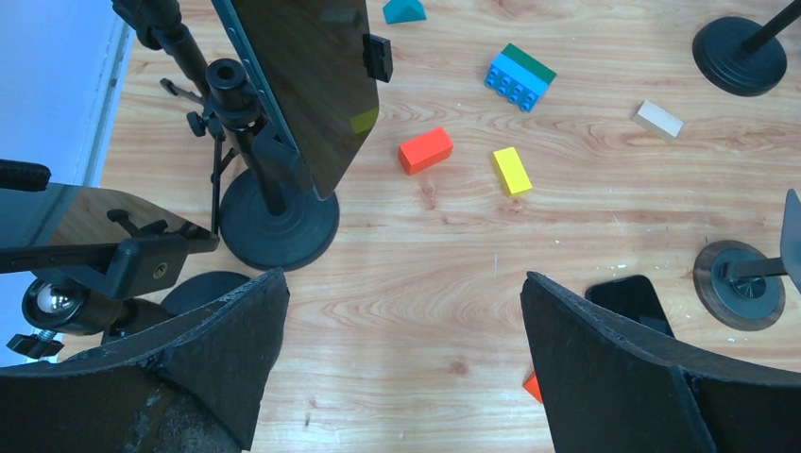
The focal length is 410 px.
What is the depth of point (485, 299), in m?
0.390
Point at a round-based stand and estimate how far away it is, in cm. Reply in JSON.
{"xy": [274, 241], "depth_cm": 37.4}
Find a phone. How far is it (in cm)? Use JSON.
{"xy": [624, 294], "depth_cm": 39.6}
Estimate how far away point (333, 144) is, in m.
0.205
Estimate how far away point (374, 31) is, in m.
0.479
